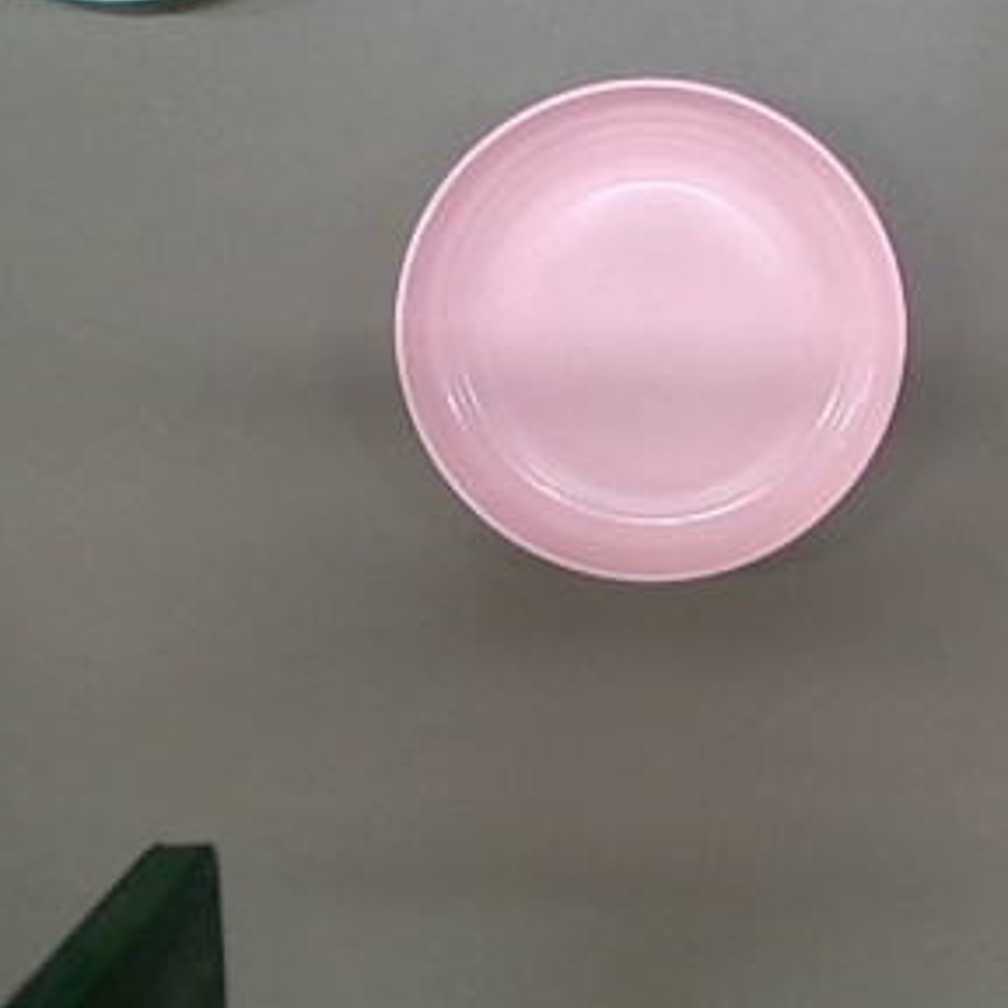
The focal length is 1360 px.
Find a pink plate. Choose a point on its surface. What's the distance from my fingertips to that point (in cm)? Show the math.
Where the fingertips would meet: at (625, 874), depth ≈ 16.4 cm
Pink plate: at (649, 295), depth ≈ 54.5 cm
Forward = object depth - fingertip depth = 54.5 - 16.4 = 38.1 cm
Right of the fingertips ≈ -1.4 cm
Down from the fingertips ≈ -8.9 cm
Total distance = √(forward² + right² + down²) = √(38.1² + (-1.4)² + (-8.9)²) = 39.2 cm
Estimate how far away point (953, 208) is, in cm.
54.5
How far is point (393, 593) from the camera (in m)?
0.573
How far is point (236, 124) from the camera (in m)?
0.537
